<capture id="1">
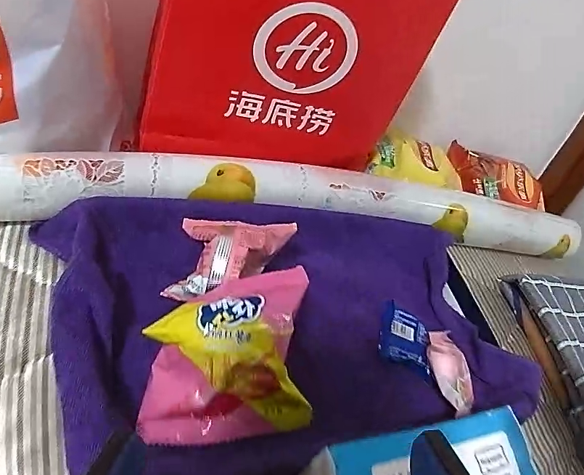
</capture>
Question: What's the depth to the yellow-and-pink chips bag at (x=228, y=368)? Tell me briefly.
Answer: Approximately 228 millimeters.

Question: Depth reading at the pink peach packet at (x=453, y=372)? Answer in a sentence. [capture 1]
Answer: That's 310 millimeters.

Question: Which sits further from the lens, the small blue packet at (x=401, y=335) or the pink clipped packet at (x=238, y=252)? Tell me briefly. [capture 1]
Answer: Farther: the small blue packet

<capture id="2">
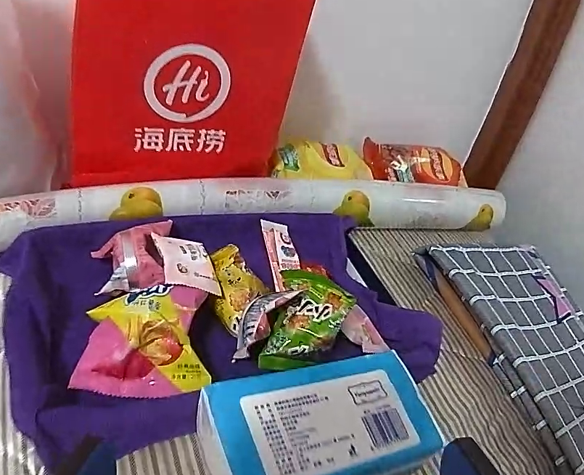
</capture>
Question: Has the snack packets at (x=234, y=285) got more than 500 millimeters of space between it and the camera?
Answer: No.

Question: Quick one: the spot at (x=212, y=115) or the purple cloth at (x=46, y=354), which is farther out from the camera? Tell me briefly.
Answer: Farther: the spot at (x=212, y=115)

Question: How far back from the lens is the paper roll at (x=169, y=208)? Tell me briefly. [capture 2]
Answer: Somewhere near 430 millimeters.

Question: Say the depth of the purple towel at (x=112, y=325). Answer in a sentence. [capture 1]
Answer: That's 258 millimeters.

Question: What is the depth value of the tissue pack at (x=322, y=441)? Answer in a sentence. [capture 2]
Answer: I'd estimate 256 millimeters.

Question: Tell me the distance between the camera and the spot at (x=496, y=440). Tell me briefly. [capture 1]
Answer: Close to 245 millimeters.

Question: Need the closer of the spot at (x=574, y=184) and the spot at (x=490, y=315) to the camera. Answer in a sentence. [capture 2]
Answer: The spot at (x=490, y=315) is nearer.

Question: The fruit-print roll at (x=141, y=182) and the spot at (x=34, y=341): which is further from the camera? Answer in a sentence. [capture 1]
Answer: The fruit-print roll at (x=141, y=182) is the more distant one.

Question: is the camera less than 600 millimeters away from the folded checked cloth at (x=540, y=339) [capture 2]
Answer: Yes.

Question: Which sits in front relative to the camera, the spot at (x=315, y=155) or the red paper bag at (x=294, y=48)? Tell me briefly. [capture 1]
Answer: The red paper bag at (x=294, y=48), I think.

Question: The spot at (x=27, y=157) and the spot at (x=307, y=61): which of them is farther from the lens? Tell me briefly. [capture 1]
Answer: The spot at (x=307, y=61), by depth.

